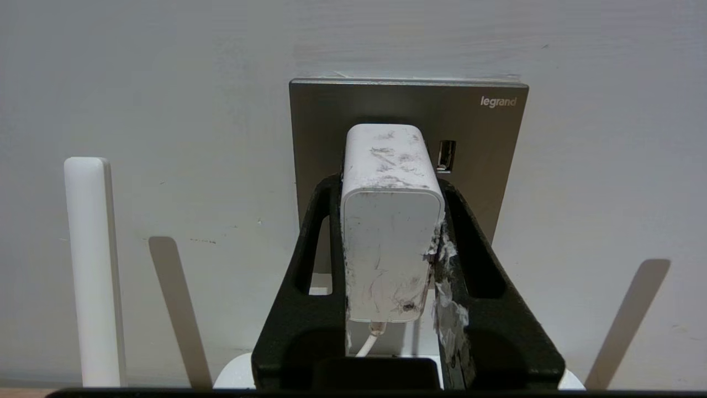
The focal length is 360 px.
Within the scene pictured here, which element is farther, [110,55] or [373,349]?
[373,349]

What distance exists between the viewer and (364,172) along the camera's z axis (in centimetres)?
10.5

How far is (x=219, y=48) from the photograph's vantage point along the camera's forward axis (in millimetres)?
140

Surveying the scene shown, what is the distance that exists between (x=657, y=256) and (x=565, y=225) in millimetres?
54

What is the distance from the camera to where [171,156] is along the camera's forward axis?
0.526ft

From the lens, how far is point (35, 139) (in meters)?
0.158

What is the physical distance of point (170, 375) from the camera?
0.229 m

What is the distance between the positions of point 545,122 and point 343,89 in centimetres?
8.6

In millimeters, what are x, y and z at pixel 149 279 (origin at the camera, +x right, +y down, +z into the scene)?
(-110, 41, 193)

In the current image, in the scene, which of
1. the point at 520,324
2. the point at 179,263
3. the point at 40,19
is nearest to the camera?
the point at 520,324

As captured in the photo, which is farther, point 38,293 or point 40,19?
point 38,293

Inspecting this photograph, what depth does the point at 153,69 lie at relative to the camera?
14.4 centimetres

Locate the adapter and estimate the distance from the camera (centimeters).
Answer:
(390, 220), 10.5 centimeters

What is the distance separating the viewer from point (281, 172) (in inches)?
6.40

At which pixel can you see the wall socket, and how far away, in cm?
[486,160], 15.0 cm

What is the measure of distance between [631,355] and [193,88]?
277mm

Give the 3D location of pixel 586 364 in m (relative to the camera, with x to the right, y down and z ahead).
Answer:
(0.141, 0.097, 0.218)

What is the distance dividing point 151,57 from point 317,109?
69 millimetres

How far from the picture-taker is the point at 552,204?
0.550 ft
